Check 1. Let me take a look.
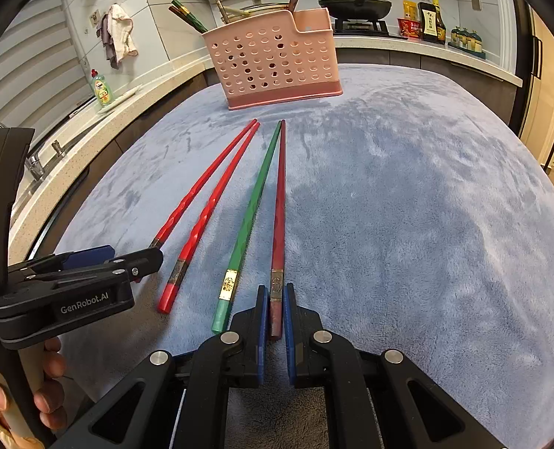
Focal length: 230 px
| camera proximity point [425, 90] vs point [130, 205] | Point [130, 205]. |
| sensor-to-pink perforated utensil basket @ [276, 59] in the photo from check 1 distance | 25.9 cm. |
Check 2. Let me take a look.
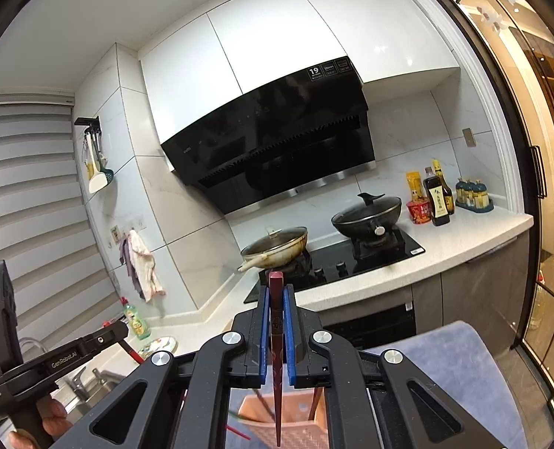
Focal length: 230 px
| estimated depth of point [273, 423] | 23.9 cm. |
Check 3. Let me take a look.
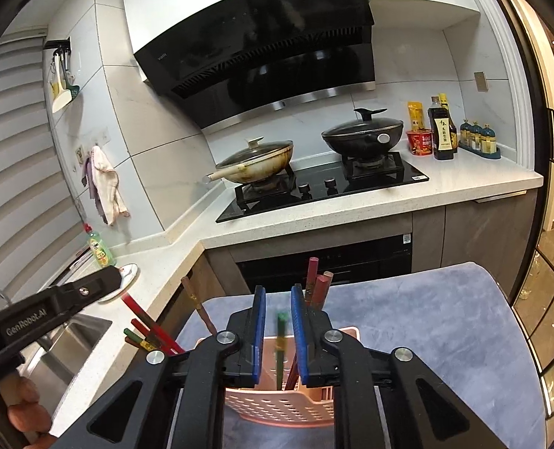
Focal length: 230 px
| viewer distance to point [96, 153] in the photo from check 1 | 34.8 cm. |
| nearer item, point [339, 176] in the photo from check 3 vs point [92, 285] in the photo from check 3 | Point [92, 285] in the photo from check 3. |
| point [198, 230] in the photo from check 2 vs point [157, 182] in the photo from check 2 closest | Point [157, 182] in the photo from check 2. |
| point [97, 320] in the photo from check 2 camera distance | 79.4 cm. |
